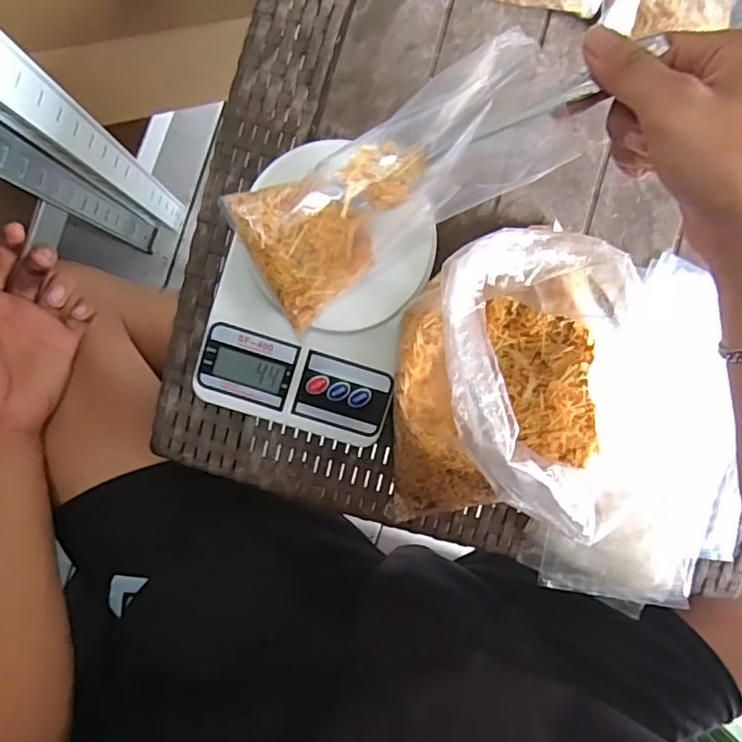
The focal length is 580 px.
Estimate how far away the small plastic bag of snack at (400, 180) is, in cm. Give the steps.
Endpoints: (254, 264), (561, 81)
Actual span ≈ 19.5 cm
Span in the image = √((561 − 254)² + (264 − 81)²) = 357 px
Distance from the camera = focal length × actual span / span in the image = 580 × 19.5 / 357 = 31.7 cm
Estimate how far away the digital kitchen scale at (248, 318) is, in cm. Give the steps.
Endpoints: (346, 142), (263, 419)
Actual span ≈ 18.7 cm
Span in the image = √((346 − 263)² + (419 − 142)²) = 289 px
Distance from the camera = focal length × actual span / span in the image = 580 × 18.7 / 289 = 37.5 cm
